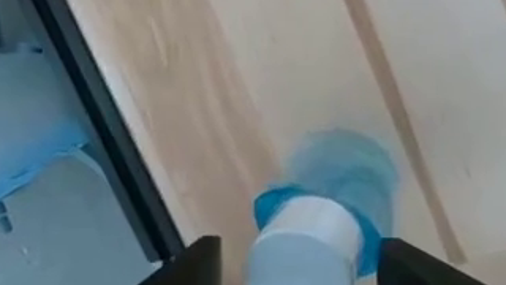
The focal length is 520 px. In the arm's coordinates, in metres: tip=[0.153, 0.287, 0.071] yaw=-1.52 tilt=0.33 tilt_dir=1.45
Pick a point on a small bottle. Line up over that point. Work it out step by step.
Small bottle: pixel (313, 246)
Spot straight below the gripper: (300, 256)
Offset right in the picture ≈ 0.004 m
Offset up in the picture ≈ 0.005 m
Picture right, in the arm's axes = (cos(yaw), sin(yaw)) = (cos(-1.52), sin(-1.52)) = (0.051, -0.999)
Picture up, in the arm's axes = (-sin(yaw), cos(yaw)) = (0.999, 0.051)
Move = offset right × picture right + offset up × picture up = 0.004 × (0.051, -0.999) + 0.005 × (0.999, 0.051) = (0.005, -0.004) m
New position = tip + move = (0.153, 0.287) + (0.005, -0.004) = (0.158, 0.283) m
Length of the move = √(0.005² + (-0.004)²) = 0.006 m
Lined up already (within 0.02 m)? 0.006 < 0.02, so yes
